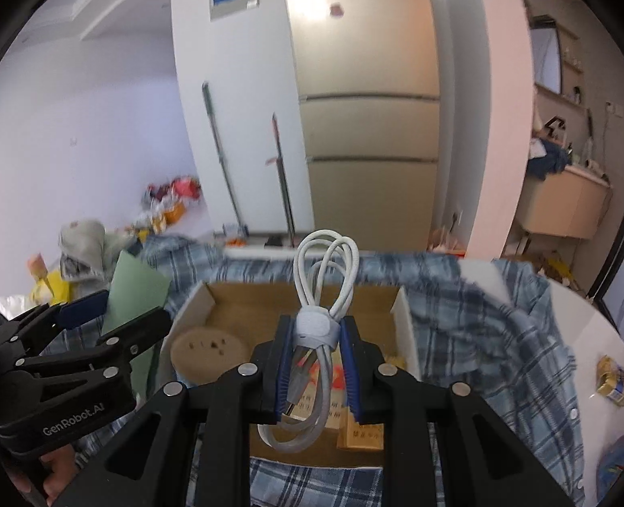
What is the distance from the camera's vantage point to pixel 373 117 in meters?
0.78

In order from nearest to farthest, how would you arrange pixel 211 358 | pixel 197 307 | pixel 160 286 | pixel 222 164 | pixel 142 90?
pixel 160 286
pixel 211 358
pixel 197 307
pixel 222 164
pixel 142 90

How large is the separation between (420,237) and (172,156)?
3.06 m

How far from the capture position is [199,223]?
7.187 ft

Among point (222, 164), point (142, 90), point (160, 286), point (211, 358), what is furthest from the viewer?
point (142, 90)

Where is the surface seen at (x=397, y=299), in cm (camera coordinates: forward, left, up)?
(25.4, -9.3, -5.0)

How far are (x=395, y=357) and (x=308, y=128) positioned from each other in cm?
85.8

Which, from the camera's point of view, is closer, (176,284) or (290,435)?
(290,435)

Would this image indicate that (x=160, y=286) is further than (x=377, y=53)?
No

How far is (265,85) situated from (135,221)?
6.801 ft

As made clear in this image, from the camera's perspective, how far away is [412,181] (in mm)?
883

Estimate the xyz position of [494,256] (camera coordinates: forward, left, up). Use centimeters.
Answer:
(108.2, -99.2, -1.2)

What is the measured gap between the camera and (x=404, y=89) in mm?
686

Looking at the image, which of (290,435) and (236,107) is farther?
(236,107)

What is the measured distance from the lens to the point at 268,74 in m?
1.14

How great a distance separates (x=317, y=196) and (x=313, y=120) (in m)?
0.32

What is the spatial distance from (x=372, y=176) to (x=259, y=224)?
1.07 m

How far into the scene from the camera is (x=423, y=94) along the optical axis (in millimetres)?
680

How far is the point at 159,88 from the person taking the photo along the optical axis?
212.9 cm

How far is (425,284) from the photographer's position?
0.30m

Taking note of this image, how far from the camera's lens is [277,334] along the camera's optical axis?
10.0 cm

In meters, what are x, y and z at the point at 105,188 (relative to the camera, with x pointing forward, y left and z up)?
(1.860, 2.176, 0.702)

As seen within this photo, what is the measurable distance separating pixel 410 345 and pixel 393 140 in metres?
0.82
